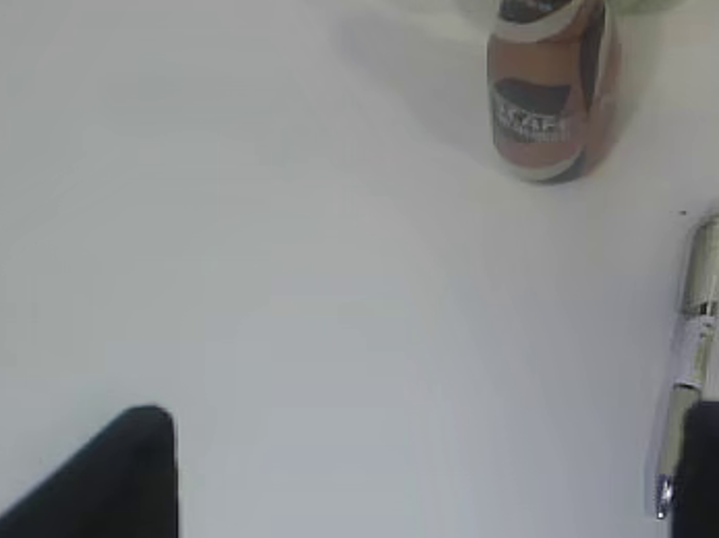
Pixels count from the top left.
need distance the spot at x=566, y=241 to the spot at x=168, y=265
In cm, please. 19.0 cm.
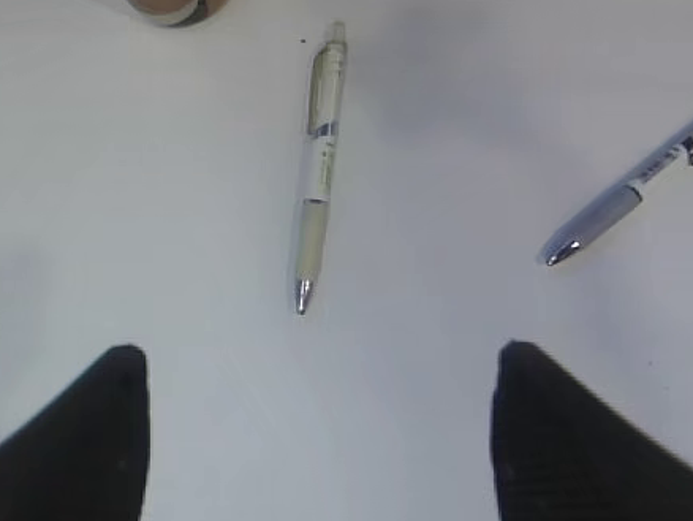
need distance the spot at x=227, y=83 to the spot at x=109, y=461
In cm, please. 30.8 cm.
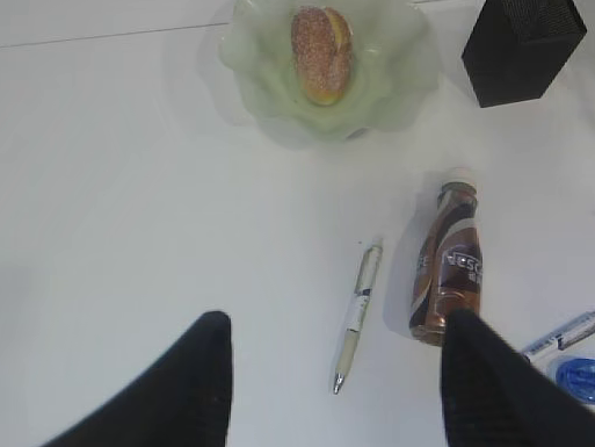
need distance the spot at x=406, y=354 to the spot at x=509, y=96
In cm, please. 29.7 cm.
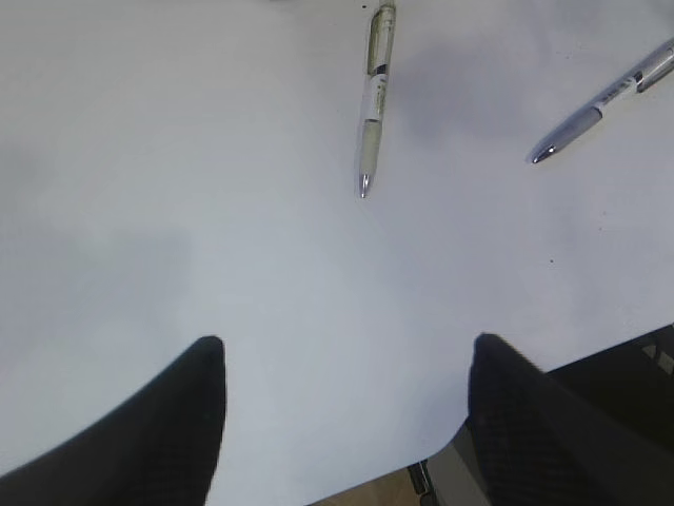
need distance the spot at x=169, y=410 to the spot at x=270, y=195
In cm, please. 29.1 cm.
